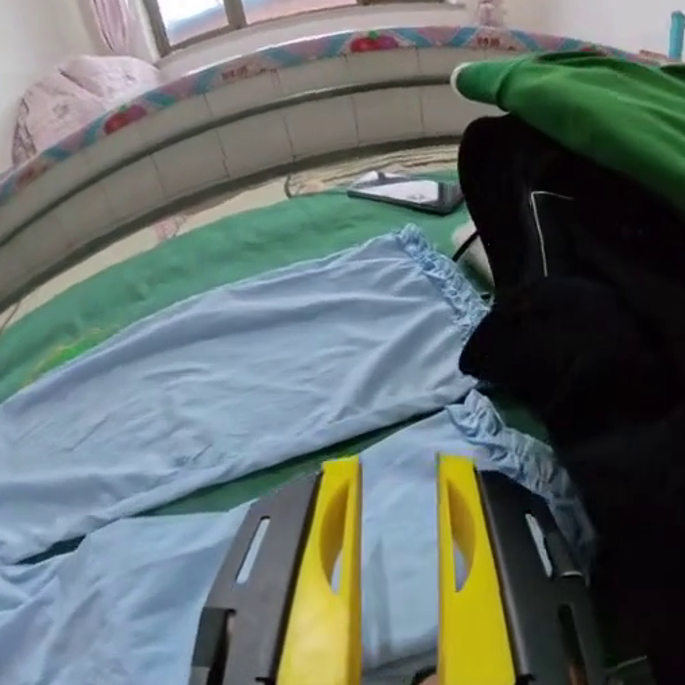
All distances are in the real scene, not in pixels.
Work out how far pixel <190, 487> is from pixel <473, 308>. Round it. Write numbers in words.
thirty-one centimetres
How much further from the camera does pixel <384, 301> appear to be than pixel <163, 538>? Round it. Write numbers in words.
twenty centimetres
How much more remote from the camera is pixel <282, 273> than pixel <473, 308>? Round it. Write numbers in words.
thirteen centimetres
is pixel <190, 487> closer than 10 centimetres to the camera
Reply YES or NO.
NO
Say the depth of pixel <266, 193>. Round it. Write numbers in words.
eighty-nine centimetres
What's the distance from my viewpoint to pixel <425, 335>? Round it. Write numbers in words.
thirty-seven centimetres
